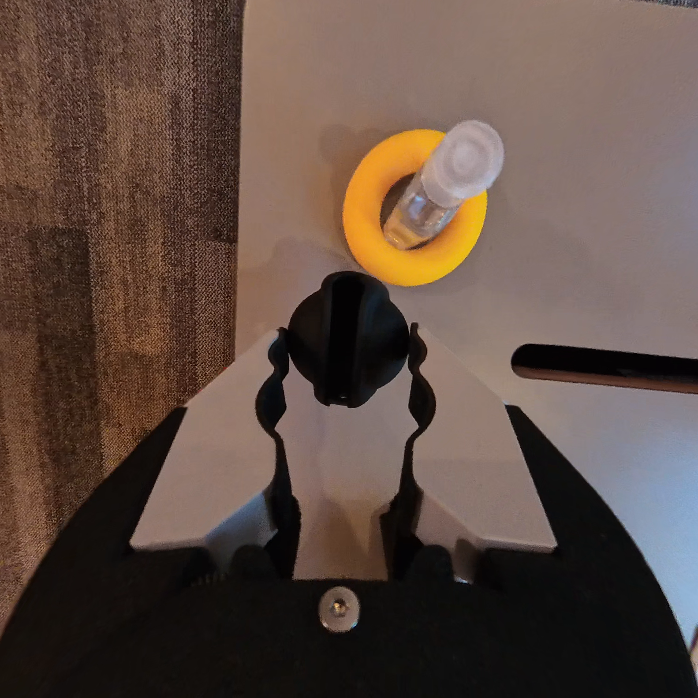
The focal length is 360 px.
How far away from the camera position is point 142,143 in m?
0.825

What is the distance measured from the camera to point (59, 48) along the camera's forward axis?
788 mm

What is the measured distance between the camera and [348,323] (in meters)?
0.139

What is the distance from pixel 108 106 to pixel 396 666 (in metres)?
1.097

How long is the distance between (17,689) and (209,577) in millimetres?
26

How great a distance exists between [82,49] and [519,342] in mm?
1094

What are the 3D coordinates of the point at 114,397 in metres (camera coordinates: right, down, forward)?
(-0.620, 0.131, 0.939)

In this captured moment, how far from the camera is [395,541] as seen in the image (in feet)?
0.690

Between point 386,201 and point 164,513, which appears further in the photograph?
point 386,201

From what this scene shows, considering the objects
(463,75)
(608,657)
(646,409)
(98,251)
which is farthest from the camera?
(98,251)

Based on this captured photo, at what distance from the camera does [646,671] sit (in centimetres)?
4.5

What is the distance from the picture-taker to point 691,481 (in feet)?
0.698

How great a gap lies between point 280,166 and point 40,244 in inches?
39.29

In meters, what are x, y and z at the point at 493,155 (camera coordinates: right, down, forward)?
(0.040, -0.053, 0.099)

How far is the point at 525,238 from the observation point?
0.185 m

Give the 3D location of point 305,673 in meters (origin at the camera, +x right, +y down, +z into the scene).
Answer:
(-0.005, 0.040, 0.043)

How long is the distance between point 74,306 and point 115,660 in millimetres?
1081

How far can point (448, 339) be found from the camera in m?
0.195

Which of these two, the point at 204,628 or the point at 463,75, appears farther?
the point at 463,75

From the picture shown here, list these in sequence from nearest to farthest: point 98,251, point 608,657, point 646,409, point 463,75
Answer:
1. point 608,657
2. point 463,75
3. point 646,409
4. point 98,251

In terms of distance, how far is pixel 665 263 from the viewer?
7.40 inches

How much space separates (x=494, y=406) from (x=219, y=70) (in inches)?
39.01
